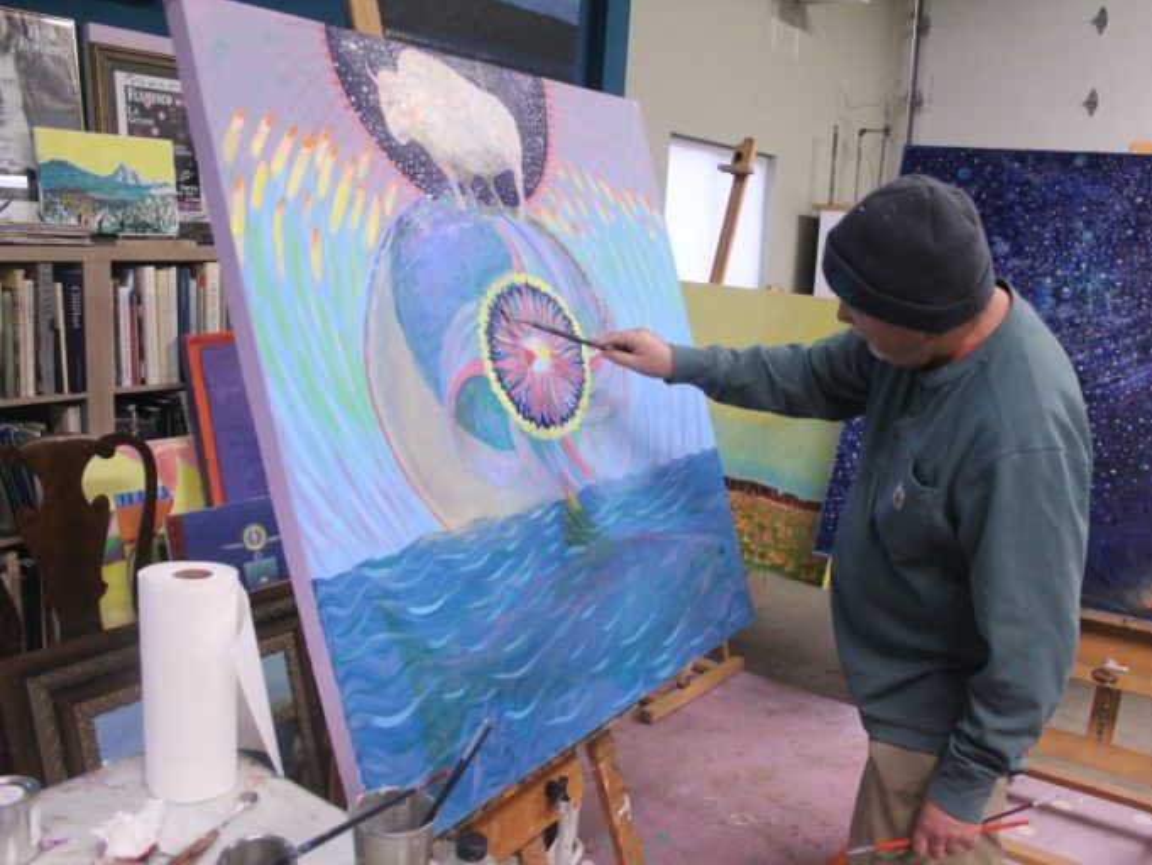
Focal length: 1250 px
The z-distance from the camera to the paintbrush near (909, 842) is 1.84 m.
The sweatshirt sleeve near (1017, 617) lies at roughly 1.63 m from the camera.
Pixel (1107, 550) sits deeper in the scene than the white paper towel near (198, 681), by 1.10 m.
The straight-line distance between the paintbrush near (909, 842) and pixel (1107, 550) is 1.08 m.
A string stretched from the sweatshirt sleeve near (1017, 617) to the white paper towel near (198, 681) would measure 1.05 m.
